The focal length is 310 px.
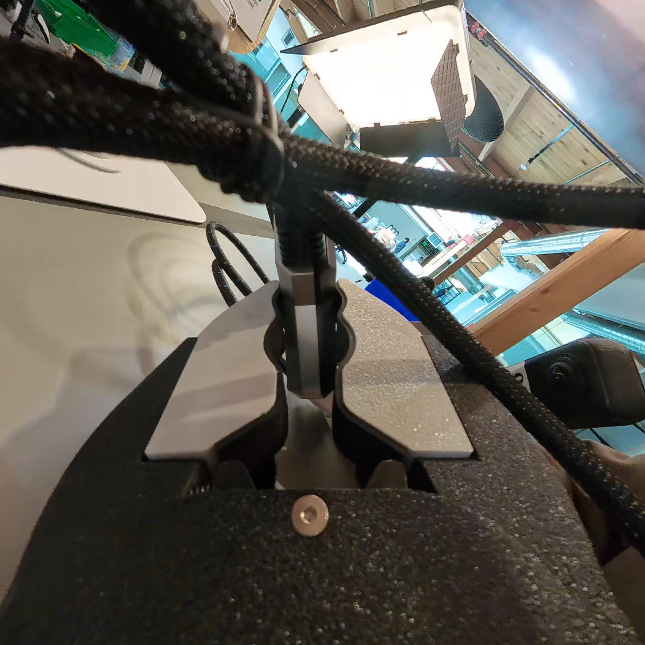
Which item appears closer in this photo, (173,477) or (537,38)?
(173,477)

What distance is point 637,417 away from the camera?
15.6 centimetres

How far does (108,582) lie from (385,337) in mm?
78

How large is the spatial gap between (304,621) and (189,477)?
1.21 inches

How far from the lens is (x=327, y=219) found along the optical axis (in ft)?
0.224

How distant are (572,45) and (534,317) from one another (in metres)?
1.459

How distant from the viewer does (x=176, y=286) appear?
22.7cm

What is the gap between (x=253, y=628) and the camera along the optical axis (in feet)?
0.134

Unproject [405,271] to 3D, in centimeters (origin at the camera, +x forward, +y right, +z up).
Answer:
(7.4, 2.0, 1.3)

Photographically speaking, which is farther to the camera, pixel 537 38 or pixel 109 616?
pixel 537 38

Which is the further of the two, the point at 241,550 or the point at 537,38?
the point at 537,38

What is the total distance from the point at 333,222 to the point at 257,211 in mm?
506

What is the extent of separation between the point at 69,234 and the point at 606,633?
256 mm

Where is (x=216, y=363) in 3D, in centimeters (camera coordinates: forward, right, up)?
(8.4, -2.9, -1.1)

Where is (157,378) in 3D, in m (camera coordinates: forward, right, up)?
(0.079, -0.043, -0.014)

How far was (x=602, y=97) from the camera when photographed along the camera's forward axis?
62.77 inches

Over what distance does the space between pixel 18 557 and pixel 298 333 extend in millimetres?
107

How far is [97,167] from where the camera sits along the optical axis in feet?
0.772

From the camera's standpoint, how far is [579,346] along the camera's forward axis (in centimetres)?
17.3

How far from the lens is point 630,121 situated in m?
1.571

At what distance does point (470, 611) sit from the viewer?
4.3 cm
